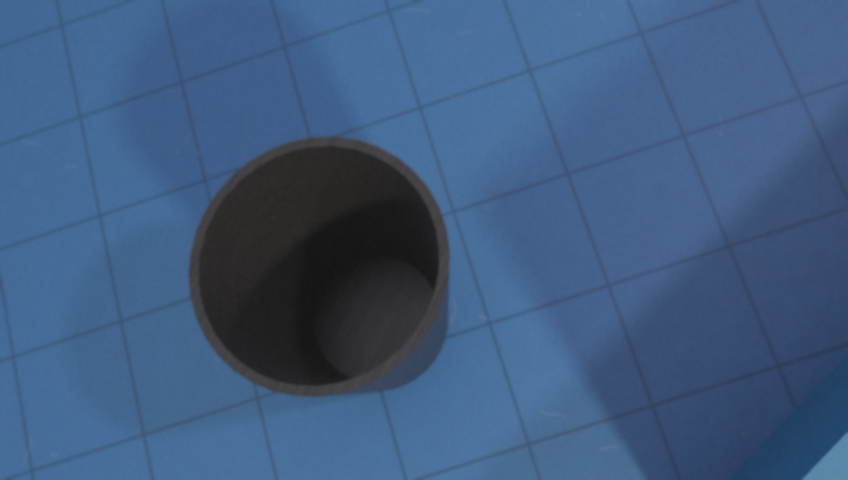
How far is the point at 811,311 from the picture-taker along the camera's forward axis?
334 mm

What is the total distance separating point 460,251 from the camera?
358 mm

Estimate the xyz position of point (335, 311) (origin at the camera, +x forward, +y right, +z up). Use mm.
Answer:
(355, -33, -27)

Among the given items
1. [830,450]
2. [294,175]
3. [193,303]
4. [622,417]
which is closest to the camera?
[830,450]

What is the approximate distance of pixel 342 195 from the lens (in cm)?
30.9

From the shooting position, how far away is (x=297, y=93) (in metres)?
0.39

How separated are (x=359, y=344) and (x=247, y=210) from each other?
0.08m

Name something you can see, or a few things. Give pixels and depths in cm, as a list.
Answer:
- cup (323,270): 35.1 cm

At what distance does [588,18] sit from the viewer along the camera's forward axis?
1.233 ft

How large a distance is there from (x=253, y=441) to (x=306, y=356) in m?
0.04

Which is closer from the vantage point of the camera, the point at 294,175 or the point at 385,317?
the point at 294,175

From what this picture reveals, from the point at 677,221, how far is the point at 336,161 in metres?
0.14

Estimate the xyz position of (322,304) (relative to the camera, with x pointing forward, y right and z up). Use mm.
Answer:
(356, -38, -24)

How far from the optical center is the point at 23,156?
39.6 centimetres

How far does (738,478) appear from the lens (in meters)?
0.30

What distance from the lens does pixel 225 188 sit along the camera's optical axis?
11.01 inches

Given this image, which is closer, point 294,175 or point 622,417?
point 294,175

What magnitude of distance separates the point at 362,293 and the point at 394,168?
0.302 ft
